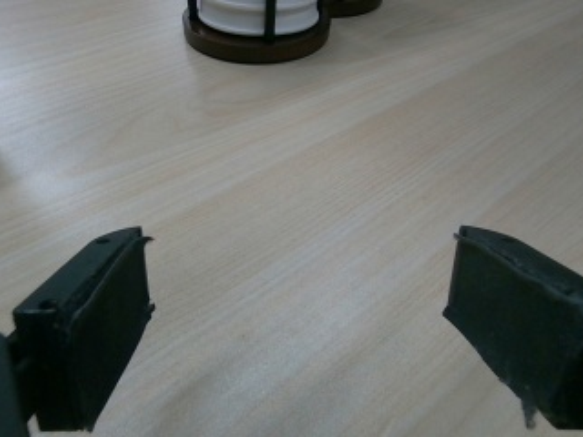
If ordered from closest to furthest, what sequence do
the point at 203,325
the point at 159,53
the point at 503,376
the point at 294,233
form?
1. the point at 503,376
2. the point at 203,325
3. the point at 294,233
4. the point at 159,53

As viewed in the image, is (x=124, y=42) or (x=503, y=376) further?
(x=124, y=42)

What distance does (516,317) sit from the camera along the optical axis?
77mm

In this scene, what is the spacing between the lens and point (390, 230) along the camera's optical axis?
164mm

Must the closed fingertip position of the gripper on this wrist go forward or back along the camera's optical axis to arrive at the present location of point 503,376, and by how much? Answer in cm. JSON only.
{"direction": "back", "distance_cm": 3.1}

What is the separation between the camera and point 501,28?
33.1 centimetres

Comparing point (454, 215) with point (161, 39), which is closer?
point (454, 215)

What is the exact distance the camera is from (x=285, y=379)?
0.12 m

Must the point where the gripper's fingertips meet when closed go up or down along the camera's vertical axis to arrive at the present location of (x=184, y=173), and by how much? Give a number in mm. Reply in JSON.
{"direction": "up", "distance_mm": 27}

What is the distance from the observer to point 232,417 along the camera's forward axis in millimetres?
109

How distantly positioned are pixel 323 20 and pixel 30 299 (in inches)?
10.81

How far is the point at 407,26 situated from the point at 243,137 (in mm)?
200

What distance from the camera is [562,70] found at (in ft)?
0.93

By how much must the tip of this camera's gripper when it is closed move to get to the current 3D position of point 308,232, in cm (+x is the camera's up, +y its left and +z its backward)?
(0.1, -0.3, -4.7)

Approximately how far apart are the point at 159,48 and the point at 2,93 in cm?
10.2

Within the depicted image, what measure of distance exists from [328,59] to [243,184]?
139mm

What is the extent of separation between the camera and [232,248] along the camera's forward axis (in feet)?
0.50

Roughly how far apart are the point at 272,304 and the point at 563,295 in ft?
0.29

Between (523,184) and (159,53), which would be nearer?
(523,184)

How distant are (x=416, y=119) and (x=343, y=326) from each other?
141mm

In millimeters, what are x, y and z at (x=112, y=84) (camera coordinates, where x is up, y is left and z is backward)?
(81, 108, -230)

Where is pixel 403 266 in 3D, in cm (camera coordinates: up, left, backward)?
(-1.8, -4.2, -15.1)

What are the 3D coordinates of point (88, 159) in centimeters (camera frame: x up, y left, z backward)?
(2.8, 9.8, -18.3)

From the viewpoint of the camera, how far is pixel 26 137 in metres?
0.19

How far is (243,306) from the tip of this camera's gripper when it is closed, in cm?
3.8

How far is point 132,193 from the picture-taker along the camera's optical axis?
169 millimetres

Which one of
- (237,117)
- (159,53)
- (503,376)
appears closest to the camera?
(503,376)
